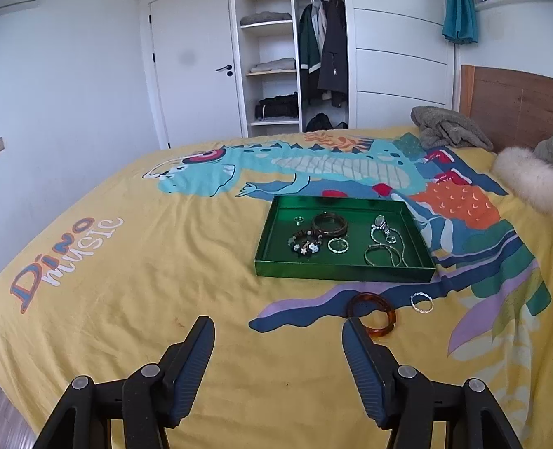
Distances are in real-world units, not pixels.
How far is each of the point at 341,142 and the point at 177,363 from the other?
1094 millimetres

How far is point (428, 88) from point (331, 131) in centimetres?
82.2

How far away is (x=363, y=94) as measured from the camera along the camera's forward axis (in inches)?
56.17

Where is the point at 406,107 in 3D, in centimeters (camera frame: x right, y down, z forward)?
(84.9, -80.0, 140.0)

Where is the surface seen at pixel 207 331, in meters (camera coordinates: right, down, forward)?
(-0.031, 0.046, 0.101)

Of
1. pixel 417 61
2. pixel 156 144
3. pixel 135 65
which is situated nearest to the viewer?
pixel 417 61

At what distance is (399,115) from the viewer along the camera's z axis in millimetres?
1441

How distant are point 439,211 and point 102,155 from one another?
2250 mm

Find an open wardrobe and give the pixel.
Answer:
[293,52]

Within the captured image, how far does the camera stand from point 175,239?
0.521 metres

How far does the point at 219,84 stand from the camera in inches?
80.67

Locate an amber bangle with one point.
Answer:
(372, 314)

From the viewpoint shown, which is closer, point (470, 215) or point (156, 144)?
point (470, 215)

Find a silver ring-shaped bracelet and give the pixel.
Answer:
[422, 303]

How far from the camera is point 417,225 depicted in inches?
19.32

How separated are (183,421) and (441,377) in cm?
32.3

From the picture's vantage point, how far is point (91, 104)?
146.9 centimetres

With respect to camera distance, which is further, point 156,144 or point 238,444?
point 156,144

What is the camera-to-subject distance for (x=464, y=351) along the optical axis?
243 mm

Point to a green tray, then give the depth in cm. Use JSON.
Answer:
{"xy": [269, 237], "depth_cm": 49.4}

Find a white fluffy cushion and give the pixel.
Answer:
[532, 188]

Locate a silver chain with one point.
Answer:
(387, 246)

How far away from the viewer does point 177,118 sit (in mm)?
2291
